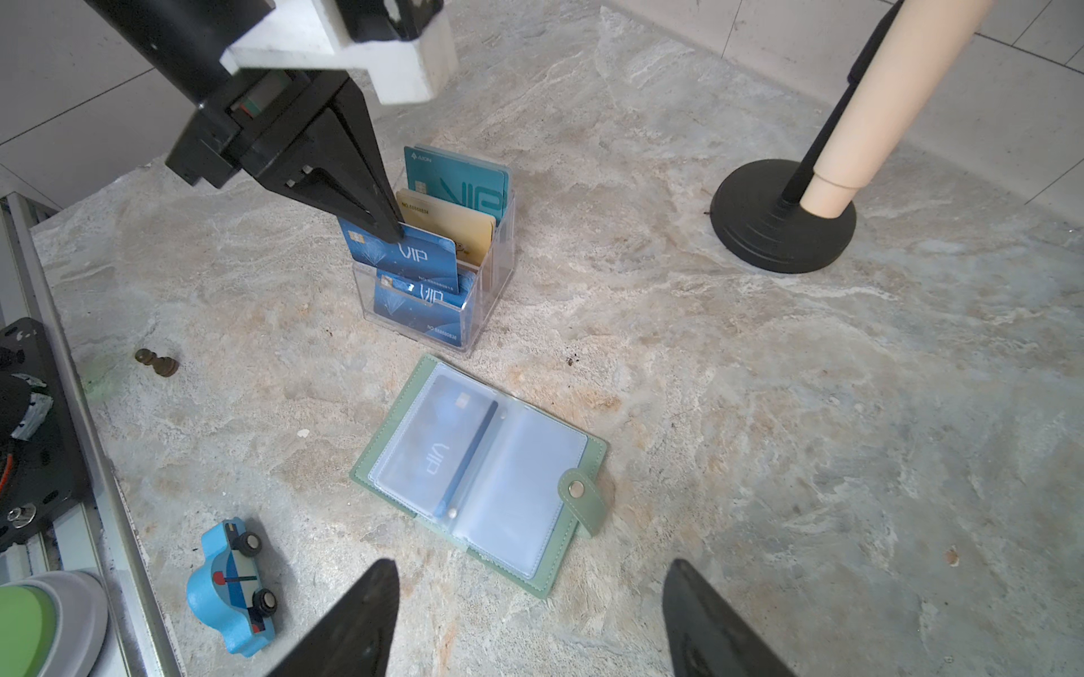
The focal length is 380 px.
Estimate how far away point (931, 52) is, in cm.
18.4
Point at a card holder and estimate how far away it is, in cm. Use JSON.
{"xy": [376, 463], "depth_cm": 27.6}
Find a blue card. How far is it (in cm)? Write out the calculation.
Pixel: (411, 258)
Edge pixels: (343, 233), (457, 271)
Span in pixels = sqrt((457 - 343)^2 + (271 - 233)^2) = 120 px
Actual span ≈ 8.5 cm
Distance from the camera = focal length * actual span / span in pixels = 380 * 8.5 / 120 = 26.9 cm
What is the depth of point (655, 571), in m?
0.243
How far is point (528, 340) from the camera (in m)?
0.316
